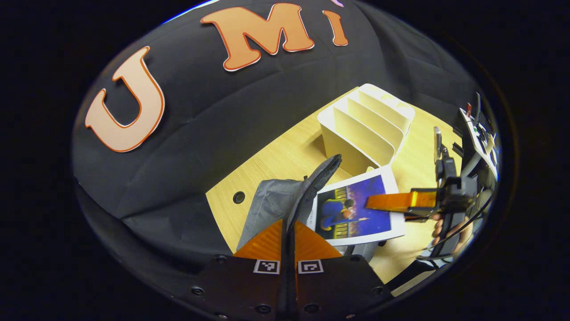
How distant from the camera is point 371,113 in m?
0.386

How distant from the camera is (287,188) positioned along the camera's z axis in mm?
466

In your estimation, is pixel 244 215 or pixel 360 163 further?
pixel 244 215

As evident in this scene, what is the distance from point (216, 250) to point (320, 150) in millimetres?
742

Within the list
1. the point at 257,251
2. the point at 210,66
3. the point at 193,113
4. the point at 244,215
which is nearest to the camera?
the point at 257,251

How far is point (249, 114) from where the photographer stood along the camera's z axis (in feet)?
1.581

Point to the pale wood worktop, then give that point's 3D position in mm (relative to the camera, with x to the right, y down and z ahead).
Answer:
(276, 160), at (-32, -17, 601)

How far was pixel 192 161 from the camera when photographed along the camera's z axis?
1.476 feet

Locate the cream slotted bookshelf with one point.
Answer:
(365, 125)

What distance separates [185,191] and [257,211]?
35.7 centimetres

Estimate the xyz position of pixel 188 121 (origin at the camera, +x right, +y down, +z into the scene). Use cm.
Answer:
(-29.5, -14.8, 34.8)

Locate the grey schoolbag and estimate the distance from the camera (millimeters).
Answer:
(271, 207), 444 millimeters

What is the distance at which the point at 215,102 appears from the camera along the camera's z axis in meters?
0.367

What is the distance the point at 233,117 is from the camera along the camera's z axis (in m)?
0.449

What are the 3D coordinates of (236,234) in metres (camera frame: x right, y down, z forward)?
(-0.179, 0.301, 0.454)

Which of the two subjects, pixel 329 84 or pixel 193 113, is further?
pixel 329 84

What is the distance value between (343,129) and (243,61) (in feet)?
1.371

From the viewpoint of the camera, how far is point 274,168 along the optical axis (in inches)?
22.93

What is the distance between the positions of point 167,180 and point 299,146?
0.580 m

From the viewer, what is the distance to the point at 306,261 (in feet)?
0.212
